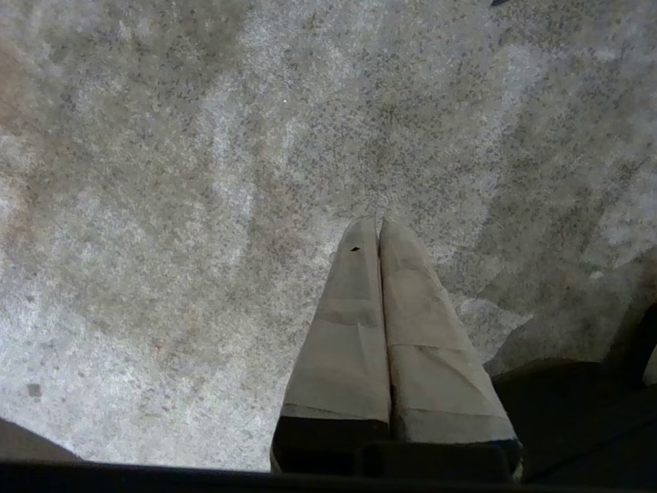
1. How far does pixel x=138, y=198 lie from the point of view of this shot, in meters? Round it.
I'd estimate 0.45m.
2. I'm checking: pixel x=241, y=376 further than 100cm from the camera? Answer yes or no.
no
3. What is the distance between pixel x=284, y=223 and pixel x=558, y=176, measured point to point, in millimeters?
Around 264mm.
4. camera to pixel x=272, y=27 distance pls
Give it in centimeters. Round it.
Maybe 38cm.
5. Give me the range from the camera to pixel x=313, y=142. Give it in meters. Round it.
Somewhere near 0.41m.
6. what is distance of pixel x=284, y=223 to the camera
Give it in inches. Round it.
Pixel x=284, y=223 sits about 18in away.
